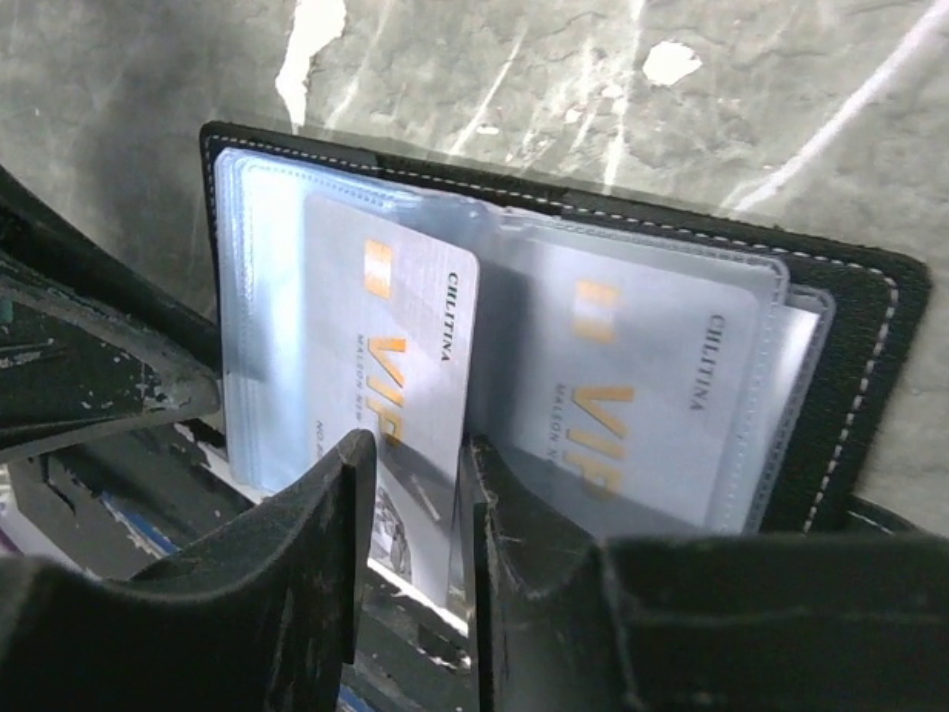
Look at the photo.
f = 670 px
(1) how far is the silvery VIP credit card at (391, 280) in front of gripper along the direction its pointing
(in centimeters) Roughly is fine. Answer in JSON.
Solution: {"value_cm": 2}
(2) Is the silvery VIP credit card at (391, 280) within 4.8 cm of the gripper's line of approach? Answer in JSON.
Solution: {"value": true}
